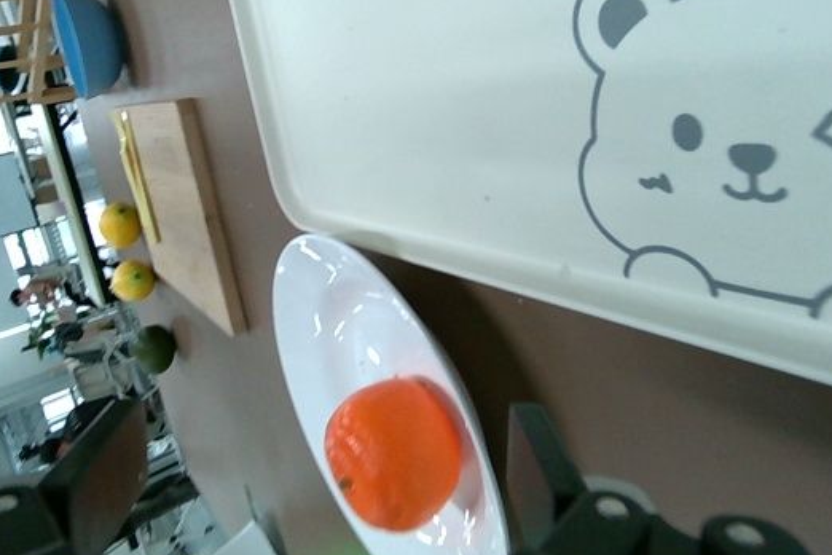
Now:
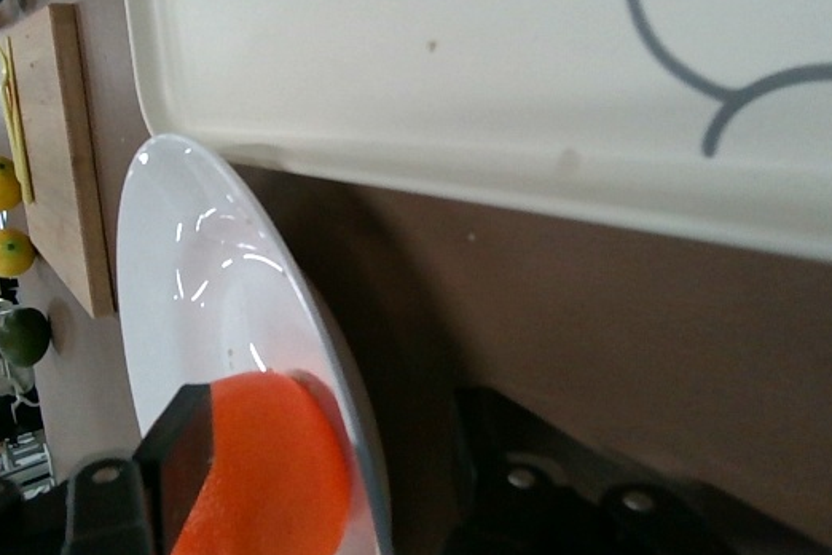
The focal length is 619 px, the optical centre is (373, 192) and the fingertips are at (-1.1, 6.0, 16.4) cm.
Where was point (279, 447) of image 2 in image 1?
[415, 423]
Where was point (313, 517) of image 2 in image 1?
[440, 465]
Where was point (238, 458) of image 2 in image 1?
[391, 431]
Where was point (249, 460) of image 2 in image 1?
[400, 432]
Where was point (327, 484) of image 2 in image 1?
[446, 444]
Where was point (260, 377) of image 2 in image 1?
[396, 381]
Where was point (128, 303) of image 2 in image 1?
[284, 335]
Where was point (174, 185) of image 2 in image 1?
[319, 262]
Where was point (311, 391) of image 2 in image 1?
[427, 388]
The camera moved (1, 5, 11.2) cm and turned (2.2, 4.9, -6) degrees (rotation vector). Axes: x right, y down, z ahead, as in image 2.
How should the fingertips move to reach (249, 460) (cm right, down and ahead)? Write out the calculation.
Match in image 1: (400, 432)
Lens distortion: small
Without the rotation = (400, 432) rotated by (-2.2, -4.9, 6) degrees = (320, 459)
Shift in x = 320 - 249 = 71 px
Pixels from centre = 320 - 373 = -53 px
Depth = (focal length * move right - pixels from centre * move ahead) / shift = (619 * 1 - (-53) * 11.2) / 71 = (619 - (-593.6)) / 71 = 1212.6 / 71 = 17.1 cm
Right of the camera = (x - centre x) * depth / focal length = (249 - 373) * 17.1 / 619 = -3.4 cm
Down from the camera = (y - centre y) * depth / focal length = (460 - 192) * 17.1 / 619 = 7.4 cm
From the fingertips = (right, down, depth) - fingertips = (-3.4, 7.4, 17.1) - (-1.1, 6.0, 16.4) = (-2.3, 1.4, 0.7) cm
Would closing now pinch that exact spot? maybe
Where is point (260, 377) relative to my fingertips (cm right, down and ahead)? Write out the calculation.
Match in image 1: (396, 381)
Lens distortion: small
Without the rotation = (396, 381) rotated by (-2.2, -4.9, 6) degrees = (322, 406)
Shift in x = 322 - 260 = 62 px
Pixels from centre = 322 - 373 = -51 px
Depth = (focal length * move right - pixels from centre * move ahead) / shift = (619 * 1 - (-51) * 11.2) / 62 = (619 - (-571.2)) / 62 = 1190.2 / 62 = 19.2 cm
Right of the camera = (x - centre x) * depth / focal length = (260 - 373) * 19.2 / 619 = -3.5 cm
Down from the camera = (y - centre y) * depth / focal length = (377 - 192) * 19.2 / 619 = 5.7 cm
From the fingertips = (right, down, depth) - fingertips = (-3.5, 5.7, 19.2) - (-1.1, 6.0, 16.4) = (-2.4, -0.3, 2.8) cm
Would closing now pinch that exact spot? no
